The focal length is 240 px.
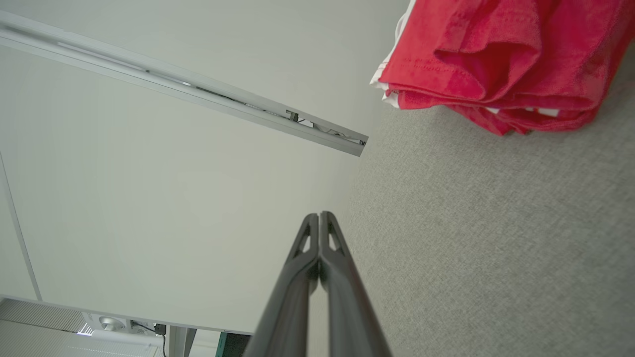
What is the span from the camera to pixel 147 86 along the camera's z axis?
63.3cm

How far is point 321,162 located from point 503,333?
2.183 ft

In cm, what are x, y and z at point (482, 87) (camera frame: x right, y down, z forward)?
(8.4, -5.6, 12.2)

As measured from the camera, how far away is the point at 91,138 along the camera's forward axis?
26.90 inches

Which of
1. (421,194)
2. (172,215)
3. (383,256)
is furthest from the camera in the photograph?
(172,215)

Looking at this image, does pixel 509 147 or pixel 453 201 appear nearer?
pixel 509 147

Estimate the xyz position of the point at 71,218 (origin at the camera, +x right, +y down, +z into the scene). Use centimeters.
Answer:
(-82.3, 6.8, 79.1)

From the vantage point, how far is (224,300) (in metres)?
1.013

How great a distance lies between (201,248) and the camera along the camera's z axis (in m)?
0.887

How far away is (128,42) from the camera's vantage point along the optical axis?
0.586m

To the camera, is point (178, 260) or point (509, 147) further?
point (178, 260)

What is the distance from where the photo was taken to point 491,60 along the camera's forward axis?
11.7 centimetres

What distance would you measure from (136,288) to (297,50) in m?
1.040

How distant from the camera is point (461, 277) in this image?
17.3 centimetres

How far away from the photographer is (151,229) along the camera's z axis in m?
0.834

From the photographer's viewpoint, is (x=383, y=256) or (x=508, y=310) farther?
(x=383, y=256)

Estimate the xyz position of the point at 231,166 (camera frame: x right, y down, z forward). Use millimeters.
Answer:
(-263, -96, 753)

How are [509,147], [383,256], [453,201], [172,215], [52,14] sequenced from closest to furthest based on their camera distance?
[509,147] < [453,201] < [383,256] < [52,14] < [172,215]

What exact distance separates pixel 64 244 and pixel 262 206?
2.375 ft

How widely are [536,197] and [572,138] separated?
0.120 feet

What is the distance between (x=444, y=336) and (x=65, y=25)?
3.137 ft

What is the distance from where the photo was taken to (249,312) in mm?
1056

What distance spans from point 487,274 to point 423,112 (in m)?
0.192
